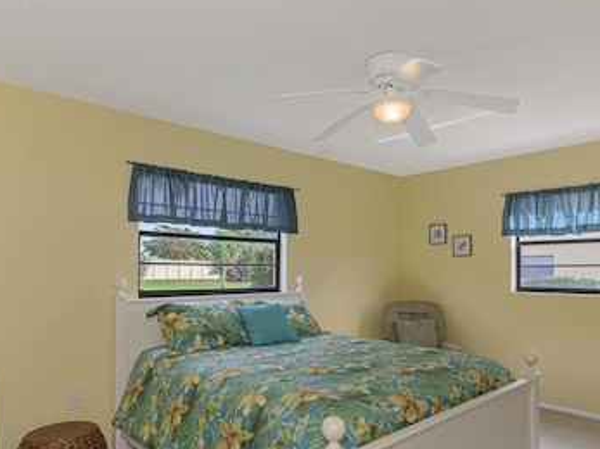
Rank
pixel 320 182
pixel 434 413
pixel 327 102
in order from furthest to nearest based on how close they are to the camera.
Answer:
pixel 320 182 → pixel 327 102 → pixel 434 413

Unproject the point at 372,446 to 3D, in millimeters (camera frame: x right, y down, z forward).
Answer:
(291, 878, 1732)

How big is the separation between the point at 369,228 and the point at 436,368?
266cm

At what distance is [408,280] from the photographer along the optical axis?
5.22 metres

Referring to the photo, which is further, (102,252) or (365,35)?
(102,252)

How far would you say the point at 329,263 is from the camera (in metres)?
4.57

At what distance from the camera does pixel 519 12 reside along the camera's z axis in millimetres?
1990

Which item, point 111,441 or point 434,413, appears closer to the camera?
point 434,413

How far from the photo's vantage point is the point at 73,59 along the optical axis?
2627 millimetres

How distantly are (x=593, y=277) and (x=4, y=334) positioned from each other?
4466mm

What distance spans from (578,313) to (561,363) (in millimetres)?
478

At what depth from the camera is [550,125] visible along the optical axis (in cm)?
341

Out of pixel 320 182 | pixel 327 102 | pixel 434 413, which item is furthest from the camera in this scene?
pixel 320 182

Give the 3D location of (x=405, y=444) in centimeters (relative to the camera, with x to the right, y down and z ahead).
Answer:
(45, 94, 185)

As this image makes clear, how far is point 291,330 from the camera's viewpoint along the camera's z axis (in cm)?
343

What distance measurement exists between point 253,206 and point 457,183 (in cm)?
222

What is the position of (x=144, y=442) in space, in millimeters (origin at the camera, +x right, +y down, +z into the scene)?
(-927, 1328, 2769)

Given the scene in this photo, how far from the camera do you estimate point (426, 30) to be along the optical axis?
7.03 feet

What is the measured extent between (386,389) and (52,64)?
246cm

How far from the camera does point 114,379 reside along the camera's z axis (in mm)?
3195

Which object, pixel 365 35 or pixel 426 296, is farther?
pixel 426 296

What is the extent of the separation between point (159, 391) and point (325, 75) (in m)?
2.09

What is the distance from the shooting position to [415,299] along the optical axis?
16.8ft
